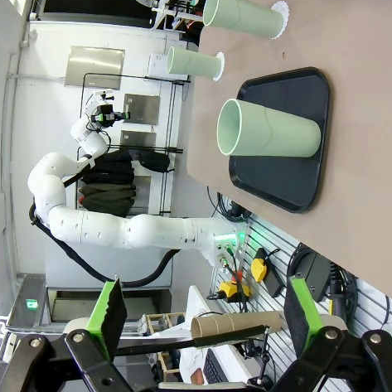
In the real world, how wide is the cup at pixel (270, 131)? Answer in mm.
74 millimetres

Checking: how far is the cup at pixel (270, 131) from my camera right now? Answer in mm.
430 millimetres

